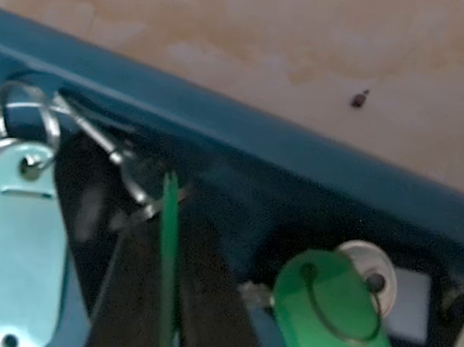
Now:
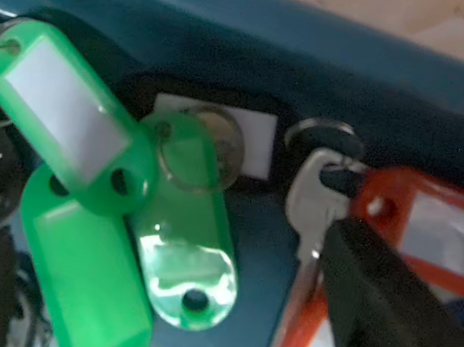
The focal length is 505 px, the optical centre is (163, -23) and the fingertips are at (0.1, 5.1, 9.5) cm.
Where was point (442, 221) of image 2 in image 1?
out of view
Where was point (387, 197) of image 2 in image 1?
out of view
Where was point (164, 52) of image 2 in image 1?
[317, 204]
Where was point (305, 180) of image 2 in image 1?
out of view
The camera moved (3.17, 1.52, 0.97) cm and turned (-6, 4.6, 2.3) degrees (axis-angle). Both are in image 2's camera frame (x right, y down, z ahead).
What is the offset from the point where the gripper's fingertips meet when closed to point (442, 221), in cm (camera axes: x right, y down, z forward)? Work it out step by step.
In image 1: out of view, so can't triangulate
Depth by eye ~ 11.6 cm
Right of the camera ~ 6.4 cm
Down from the camera ~ 5.3 cm
Offset = (right, down, depth) - fingertips = (6.4, 5.3, 11.6) - (0.1, 5.1, 9.5) = (6.3, 0.2, 2.1) cm
Is that point where the fingertips would close? no
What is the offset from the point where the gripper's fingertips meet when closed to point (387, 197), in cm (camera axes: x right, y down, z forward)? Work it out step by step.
In image 1: out of view, so can't triangulate
Depth by eye ~ 11.8 cm
Right of the camera ~ 5.2 cm
Down from the camera ~ 4.8 cm
Offset = (right, down, depth) - fingertips = (5.2, 4.8, 11.8) - (0.1, 5.1, 9.5) = (5.1, -0.3, 2.3) cm
Is that point where the fingertips would close? no
